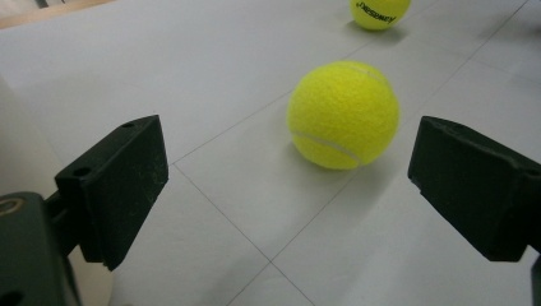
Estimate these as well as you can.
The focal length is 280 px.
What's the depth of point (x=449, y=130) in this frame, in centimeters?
8.1 centimeters.

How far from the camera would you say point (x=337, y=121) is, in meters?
0.144 meters.

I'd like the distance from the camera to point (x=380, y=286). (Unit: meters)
0.136 meters.

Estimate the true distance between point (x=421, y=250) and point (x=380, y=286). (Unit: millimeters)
33 millimeters.

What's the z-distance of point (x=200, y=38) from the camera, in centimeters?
30.6 centimeters.

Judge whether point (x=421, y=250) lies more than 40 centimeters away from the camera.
No.

